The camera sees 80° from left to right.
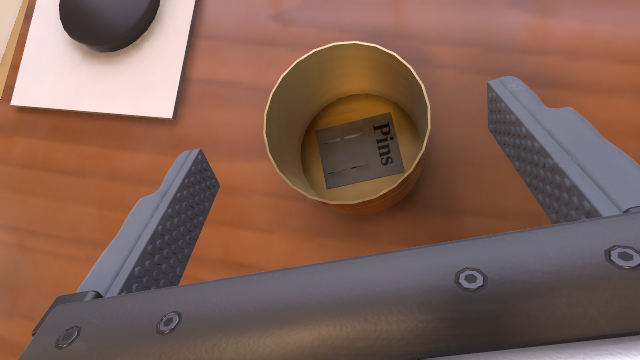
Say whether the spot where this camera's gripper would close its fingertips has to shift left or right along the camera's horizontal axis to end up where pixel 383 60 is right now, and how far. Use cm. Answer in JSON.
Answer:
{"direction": "right", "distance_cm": 2.4}

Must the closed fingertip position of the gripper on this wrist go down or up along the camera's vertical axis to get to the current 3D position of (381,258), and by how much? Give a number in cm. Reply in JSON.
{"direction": "down", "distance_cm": 3.0}

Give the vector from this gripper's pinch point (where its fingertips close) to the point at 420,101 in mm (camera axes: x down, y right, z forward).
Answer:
(-23, 43, 42)

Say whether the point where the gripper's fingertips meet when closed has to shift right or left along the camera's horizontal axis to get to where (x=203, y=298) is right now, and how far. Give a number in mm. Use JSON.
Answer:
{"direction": "left", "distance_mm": 29}

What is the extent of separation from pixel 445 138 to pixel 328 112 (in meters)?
0.076

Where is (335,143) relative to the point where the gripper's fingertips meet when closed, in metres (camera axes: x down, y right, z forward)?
(-0.007, 0.002, 0.097)

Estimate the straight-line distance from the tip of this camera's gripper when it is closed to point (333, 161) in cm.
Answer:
9.6

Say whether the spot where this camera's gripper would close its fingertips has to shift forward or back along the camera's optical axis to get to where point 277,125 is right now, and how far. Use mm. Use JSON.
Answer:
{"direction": "forward", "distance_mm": 56}

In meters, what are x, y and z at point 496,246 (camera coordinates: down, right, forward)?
(0.011, 0.028, 0.061)

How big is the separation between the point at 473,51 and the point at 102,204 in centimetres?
28.0

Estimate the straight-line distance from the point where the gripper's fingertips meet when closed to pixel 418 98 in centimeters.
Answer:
6.6

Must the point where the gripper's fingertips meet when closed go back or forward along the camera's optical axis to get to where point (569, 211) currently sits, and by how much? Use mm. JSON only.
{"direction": "back", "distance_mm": 61}

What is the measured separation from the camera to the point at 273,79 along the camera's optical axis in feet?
0.888

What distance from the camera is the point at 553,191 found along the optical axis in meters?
0.096

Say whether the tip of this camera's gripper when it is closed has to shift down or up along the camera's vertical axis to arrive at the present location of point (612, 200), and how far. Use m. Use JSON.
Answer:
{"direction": "down", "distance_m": 0.021}

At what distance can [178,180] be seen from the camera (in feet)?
0.452

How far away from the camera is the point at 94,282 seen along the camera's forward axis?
0.334 feet

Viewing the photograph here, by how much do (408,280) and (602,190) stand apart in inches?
2.04

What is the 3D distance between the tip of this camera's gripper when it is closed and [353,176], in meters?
0.093

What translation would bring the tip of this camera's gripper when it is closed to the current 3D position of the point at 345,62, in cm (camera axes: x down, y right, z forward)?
(-4.7, 0.6, 5.6)
